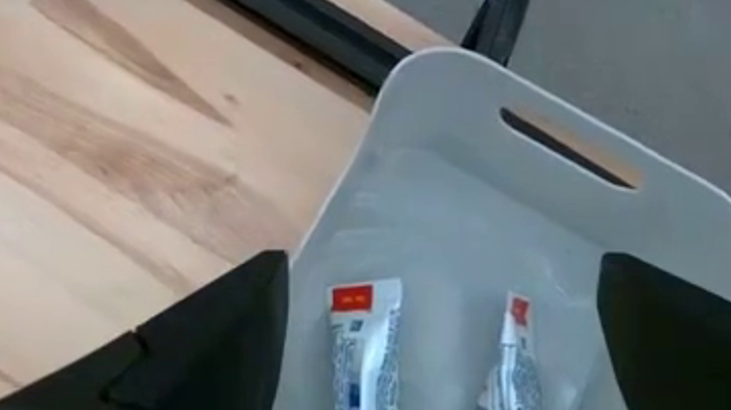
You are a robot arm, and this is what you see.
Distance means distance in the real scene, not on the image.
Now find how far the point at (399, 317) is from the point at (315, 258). 4.6 cm
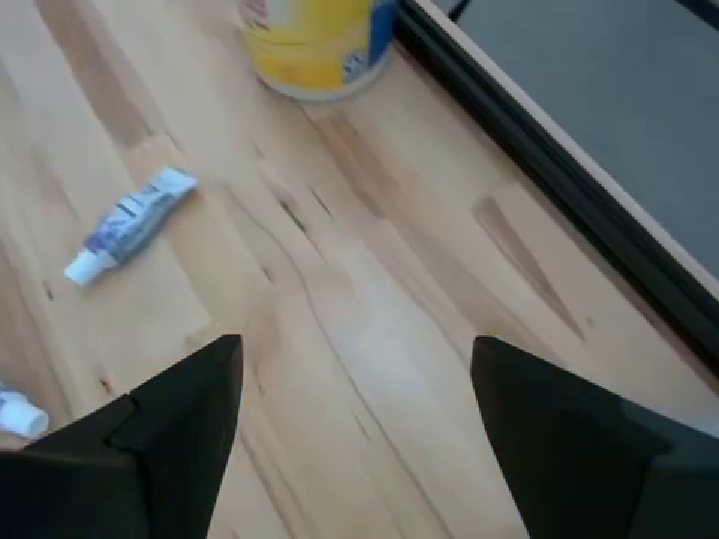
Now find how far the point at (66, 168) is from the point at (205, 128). 10.4 cm
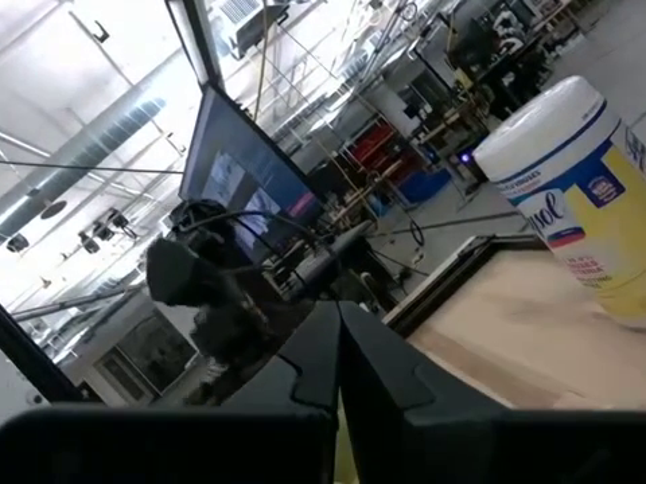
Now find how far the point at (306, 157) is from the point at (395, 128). 124.2 cm
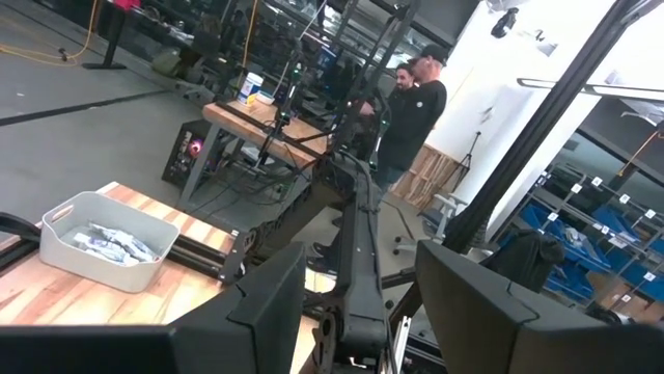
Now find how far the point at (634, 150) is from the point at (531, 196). 145.8 cm
